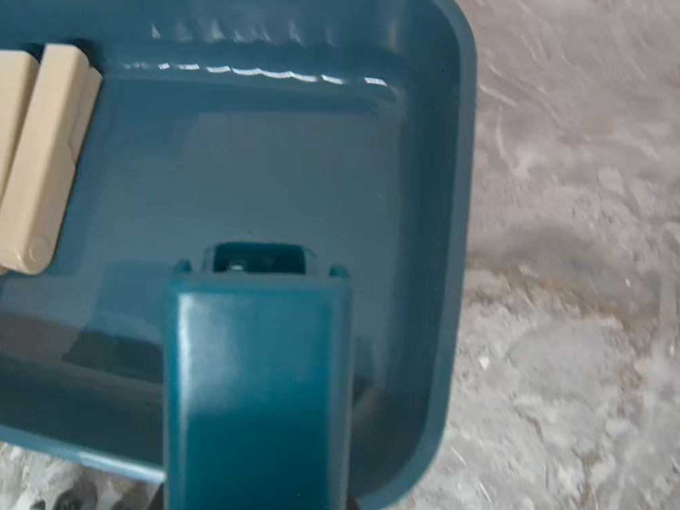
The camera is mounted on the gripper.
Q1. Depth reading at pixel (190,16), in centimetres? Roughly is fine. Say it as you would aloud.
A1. Twenty-seven centimetres

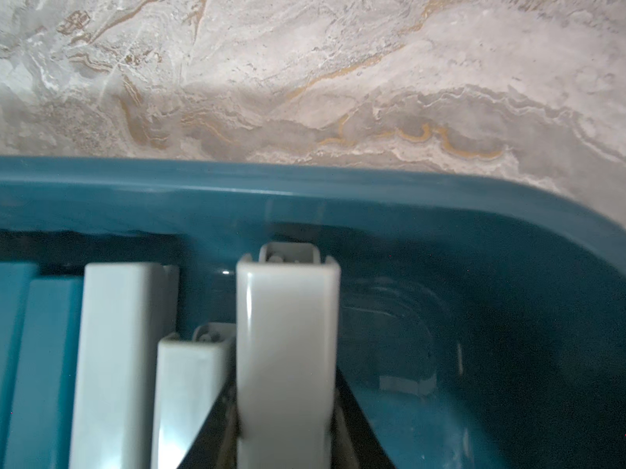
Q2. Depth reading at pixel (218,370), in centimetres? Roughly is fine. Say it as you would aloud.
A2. Nine centimetres

